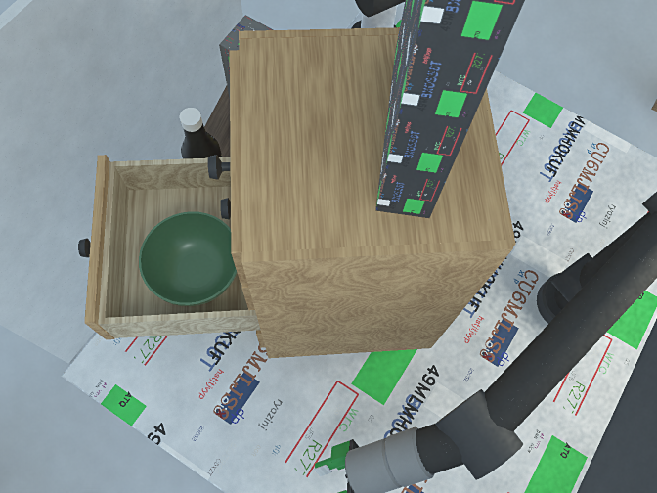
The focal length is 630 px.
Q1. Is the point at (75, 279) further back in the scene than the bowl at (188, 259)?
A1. yes

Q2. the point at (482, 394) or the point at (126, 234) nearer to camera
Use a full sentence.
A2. In the comparison between the point at (482, 394) and the point at (126, 234), the closer to the camera is the point at (482, 394).

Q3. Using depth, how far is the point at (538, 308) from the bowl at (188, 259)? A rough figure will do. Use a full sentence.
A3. As the crow flies, the point at (538, 308) to the bowl at (188, 259) is 58 cm.

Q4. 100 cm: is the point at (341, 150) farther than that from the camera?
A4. no

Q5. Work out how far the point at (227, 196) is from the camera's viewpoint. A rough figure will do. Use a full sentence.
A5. The distance from the camera to the point at (227, 196) is 98 cm.

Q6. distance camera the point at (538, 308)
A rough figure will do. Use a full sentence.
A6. The distance from the camera to the point at (538, 308) is 105 cm.

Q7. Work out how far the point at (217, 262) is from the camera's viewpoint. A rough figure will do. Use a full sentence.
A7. The estimated depth of the point at (217, 262) from the camera is 94 cm.

